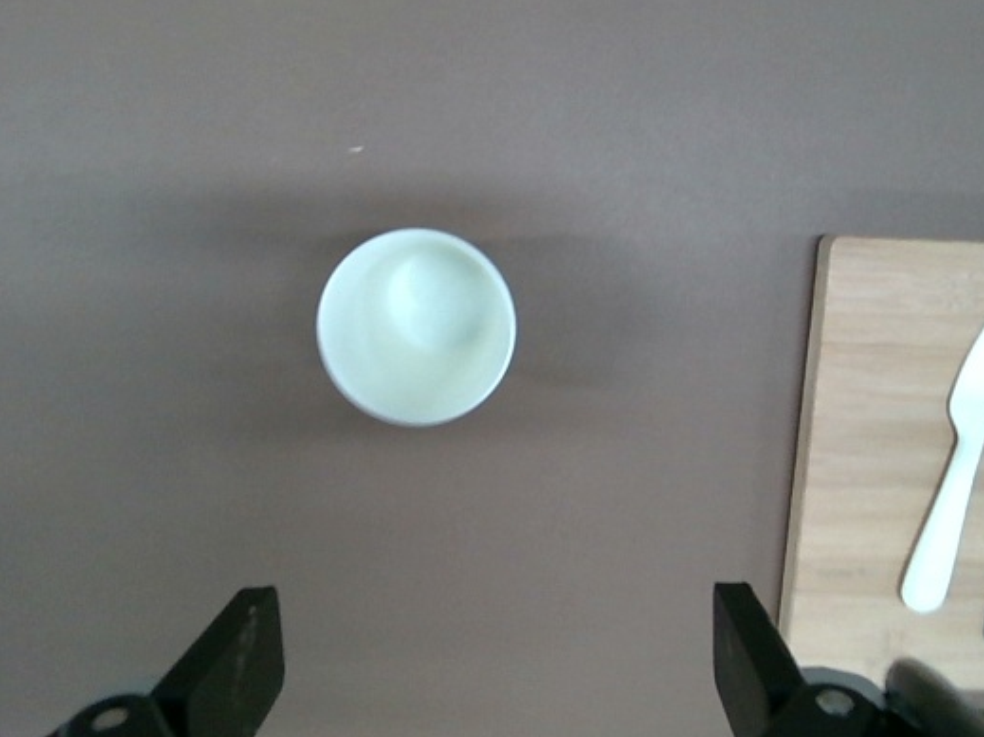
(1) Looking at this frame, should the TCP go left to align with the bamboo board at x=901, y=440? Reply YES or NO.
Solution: NO
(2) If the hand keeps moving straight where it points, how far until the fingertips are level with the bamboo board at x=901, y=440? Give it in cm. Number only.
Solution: 19.7
